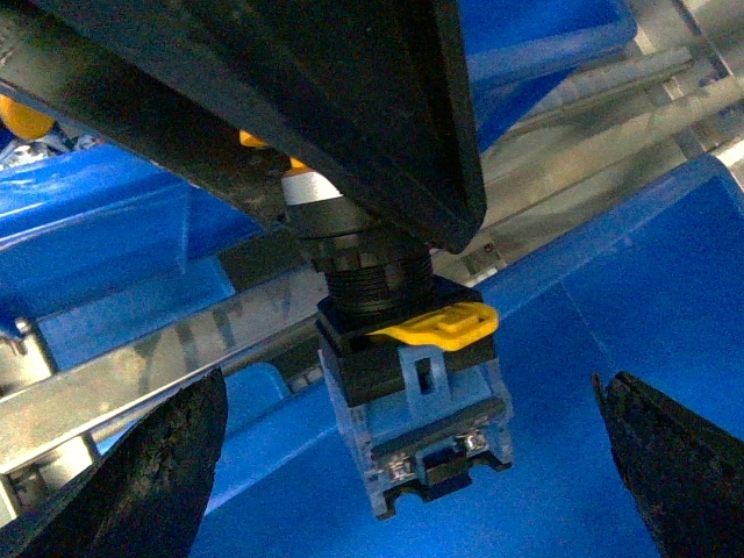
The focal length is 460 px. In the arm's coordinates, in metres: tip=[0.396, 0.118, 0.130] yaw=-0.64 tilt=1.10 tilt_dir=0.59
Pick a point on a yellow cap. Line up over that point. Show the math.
Yellow cap: at (450, 328)
Where the gripper would land: (358, 405)
Error right in the picture ≈ 0.009 m
Error up in the picture ≈ 0.015 m
Picture right, in the arm's axes = (cos(yaw), sin(yaw)) = (cos(-0.64), sin(-0.64)) = (0.802, -0.597)
Picture up, in the arm's axes = (-sin(yaw), cos(yaw)) = (0.597, 0.802)
Move = error right · picture right + error up · picture up = 0.009 · (0.802, -0.597) + 0.015 · (0.597, 0.802) = (0.016, 0.007) m
Goal = tip + move = (0.396, 0.118) + (0.016, 0.007) = (0.412, 0.125) m
Length of the move = √(0.016² + 0.007²) = 0.017 m
Already lined up (within 0.02 m)? 0.017 < 0.02, so yes
